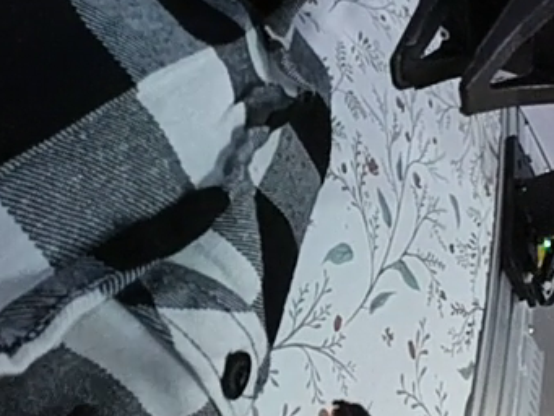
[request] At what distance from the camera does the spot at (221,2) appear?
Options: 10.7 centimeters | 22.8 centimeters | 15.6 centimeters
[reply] 15.6 centimeters
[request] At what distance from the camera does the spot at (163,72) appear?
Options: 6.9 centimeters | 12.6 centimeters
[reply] 12.6 centimeters
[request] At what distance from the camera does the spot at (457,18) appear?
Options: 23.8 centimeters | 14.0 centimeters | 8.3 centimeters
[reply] 23.8 centimeters
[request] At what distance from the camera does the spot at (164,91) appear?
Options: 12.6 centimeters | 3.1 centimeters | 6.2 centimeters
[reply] 12.6 centimeters
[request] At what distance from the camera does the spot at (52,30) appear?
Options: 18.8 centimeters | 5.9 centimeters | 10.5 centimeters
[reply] 10.5 centimeters
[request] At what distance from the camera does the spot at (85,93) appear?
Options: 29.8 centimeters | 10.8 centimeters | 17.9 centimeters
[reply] 10.8 centimeters
